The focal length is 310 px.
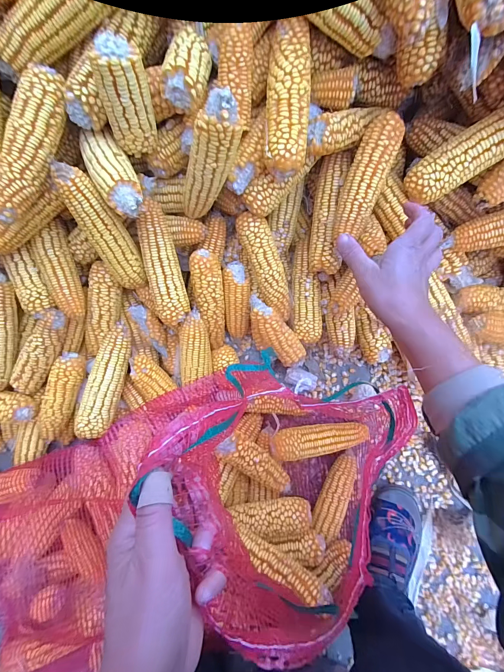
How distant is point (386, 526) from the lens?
0.485 metres

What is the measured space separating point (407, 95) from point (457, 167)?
12.3cm

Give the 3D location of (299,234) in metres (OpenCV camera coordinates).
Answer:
(0.078, -0.167, 0.503)

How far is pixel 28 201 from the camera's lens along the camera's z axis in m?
0.339

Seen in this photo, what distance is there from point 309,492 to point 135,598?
16.33 inches

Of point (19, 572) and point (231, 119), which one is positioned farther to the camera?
point (19, 572)

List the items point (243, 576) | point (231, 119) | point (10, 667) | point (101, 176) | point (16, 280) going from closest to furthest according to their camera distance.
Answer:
point (243, 576) < point (231, 119) < point (101, 176) < point (16, 280) < point (10, 667)

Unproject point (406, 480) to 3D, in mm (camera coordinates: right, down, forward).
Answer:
(264, 247, 523)

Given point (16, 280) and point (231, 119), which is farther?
point (16, 280)

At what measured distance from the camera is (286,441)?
18.13 inches

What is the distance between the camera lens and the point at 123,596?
165mm

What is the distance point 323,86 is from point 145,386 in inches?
18.27

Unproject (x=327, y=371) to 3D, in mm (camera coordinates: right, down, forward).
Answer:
(134, 63, 543)

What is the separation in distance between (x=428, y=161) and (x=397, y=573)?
56.8cm

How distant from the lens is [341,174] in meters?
0.411

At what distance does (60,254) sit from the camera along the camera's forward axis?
425 mm

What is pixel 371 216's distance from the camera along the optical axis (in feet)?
1.395

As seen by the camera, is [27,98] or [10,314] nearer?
[27,98]

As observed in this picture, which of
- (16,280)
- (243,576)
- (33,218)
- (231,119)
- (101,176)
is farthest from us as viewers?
(16,280)

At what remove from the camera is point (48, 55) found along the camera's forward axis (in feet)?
1.043

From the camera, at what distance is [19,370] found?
0.454 meters

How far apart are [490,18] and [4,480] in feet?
2.561

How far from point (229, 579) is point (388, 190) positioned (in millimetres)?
452
